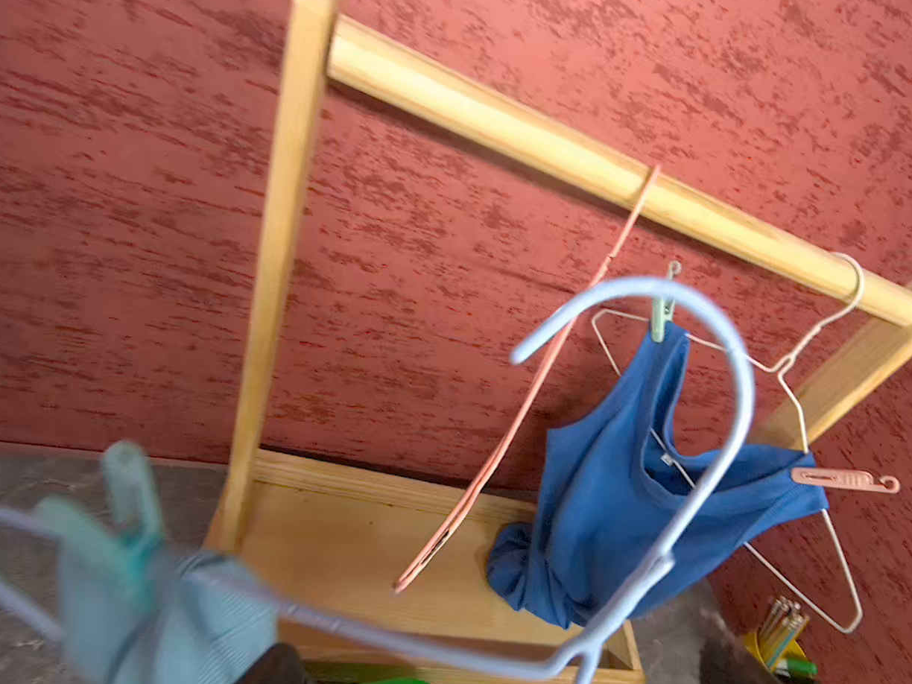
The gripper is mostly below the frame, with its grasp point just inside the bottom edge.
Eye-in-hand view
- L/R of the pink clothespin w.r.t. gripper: Right.
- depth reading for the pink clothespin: 0.422 meters.
